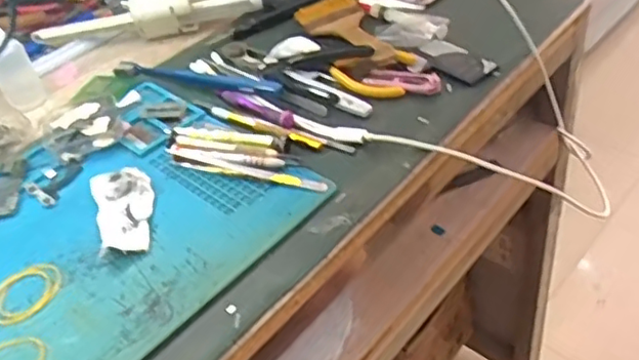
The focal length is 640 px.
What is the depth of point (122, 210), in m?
0.464
